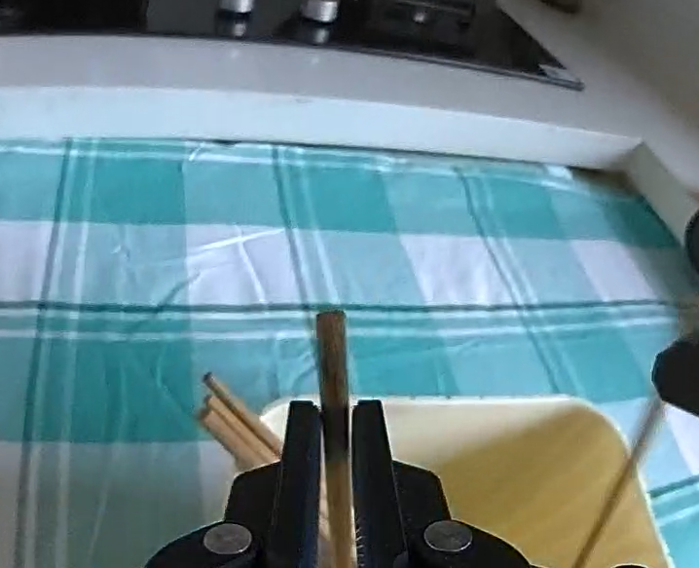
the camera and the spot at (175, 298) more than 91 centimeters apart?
No

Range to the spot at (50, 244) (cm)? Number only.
38.2

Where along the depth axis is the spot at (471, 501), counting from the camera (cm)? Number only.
25.3

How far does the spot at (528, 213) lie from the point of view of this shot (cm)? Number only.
55.4

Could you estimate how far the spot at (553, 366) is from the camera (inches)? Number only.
16.9

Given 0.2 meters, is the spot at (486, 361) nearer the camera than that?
No

